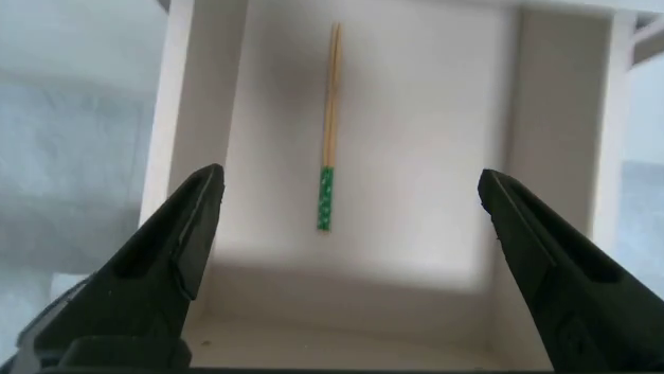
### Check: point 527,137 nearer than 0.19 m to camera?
no

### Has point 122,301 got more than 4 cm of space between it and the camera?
yes

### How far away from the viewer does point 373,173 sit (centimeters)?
It's roughly 40.1 cm from the lens.

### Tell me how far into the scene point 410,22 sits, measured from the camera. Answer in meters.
I'd say 0.382 m.

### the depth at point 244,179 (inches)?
Depth: 15.7 in.

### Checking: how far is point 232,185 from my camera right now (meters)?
It's roughly 0.397 m from the lens.

